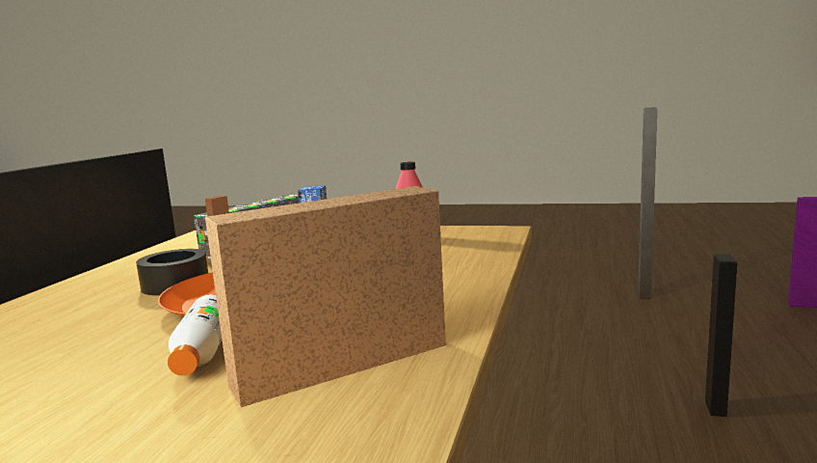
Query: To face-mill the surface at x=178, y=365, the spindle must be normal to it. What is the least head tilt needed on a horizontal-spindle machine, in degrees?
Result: around 0 degrees
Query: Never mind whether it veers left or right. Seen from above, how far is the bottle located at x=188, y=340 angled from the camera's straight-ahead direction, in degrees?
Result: around 5 degrees
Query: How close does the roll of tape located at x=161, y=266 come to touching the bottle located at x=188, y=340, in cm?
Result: around 19.8 cm
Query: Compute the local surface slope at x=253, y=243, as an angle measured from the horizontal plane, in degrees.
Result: around 90 degrees
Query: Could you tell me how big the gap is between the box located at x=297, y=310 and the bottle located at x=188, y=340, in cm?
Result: around 3.7 cm
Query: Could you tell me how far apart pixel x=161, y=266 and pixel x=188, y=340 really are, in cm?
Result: around 32.9 cm
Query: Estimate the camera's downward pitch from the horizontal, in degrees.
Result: around 13 degrees
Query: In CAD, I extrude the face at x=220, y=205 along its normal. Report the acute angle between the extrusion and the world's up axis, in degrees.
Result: around 90 degrees
